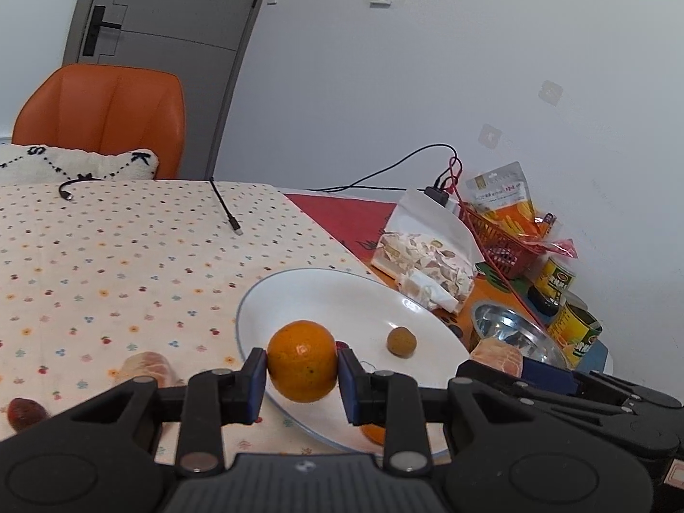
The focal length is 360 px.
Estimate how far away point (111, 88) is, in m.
0.741
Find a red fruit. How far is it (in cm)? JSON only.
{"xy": [25, 412], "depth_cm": 14.0}
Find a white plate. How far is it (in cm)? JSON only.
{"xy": [318, 295], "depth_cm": 33.3}
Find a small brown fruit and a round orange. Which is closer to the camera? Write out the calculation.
Small brown fruit: pixel (401, 341), depth: about 31.0 cm
Round orange: pixel (302, 360), depth: about 14.5 cm
Compare the depths: 14.5 < 31.0
Closer: round orange
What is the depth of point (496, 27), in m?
0.672
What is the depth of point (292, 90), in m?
1.317
